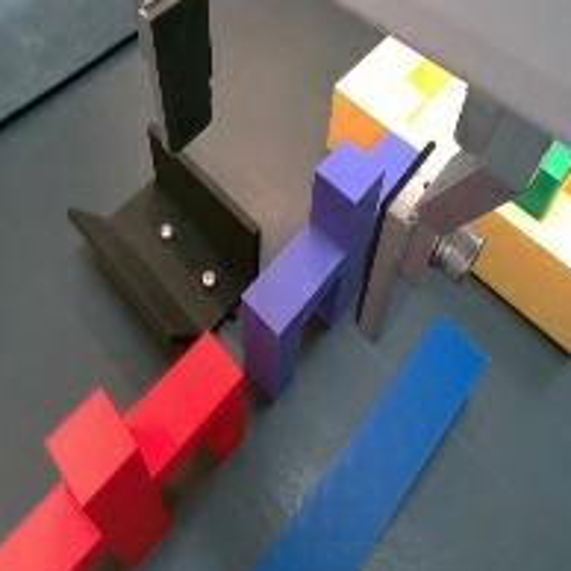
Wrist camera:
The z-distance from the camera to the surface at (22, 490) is 27.4 cm.
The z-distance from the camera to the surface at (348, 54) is 49.6 cm.
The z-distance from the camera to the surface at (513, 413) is 32.3 cm.
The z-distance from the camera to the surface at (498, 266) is 35.1 cm.
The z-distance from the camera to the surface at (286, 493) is 28.7 cm.
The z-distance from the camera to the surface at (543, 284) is 33.3 cm.
